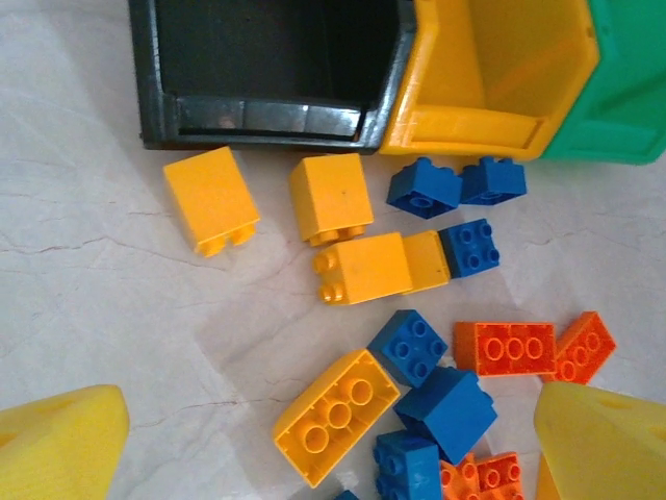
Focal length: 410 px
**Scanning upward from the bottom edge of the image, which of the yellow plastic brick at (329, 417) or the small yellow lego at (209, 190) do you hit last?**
the small yellow lego

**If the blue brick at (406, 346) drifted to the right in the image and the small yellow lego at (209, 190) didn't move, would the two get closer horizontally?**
no

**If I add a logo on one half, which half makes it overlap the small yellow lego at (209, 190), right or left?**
left

